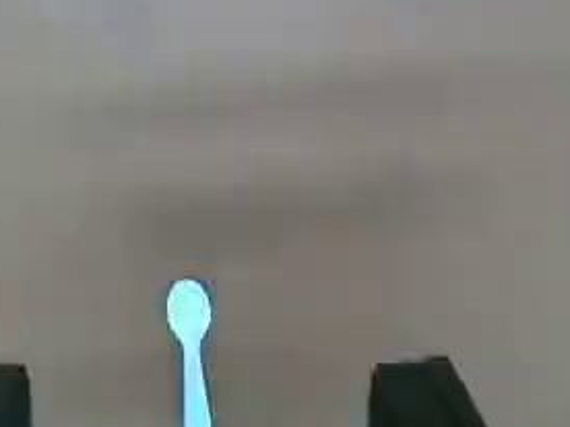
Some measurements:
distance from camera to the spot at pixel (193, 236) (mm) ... 607
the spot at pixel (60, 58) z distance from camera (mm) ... 559
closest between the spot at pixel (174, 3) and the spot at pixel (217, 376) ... spot at pixel (174, 3)
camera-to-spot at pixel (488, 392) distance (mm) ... 665
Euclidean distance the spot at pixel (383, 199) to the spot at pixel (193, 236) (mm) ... 146
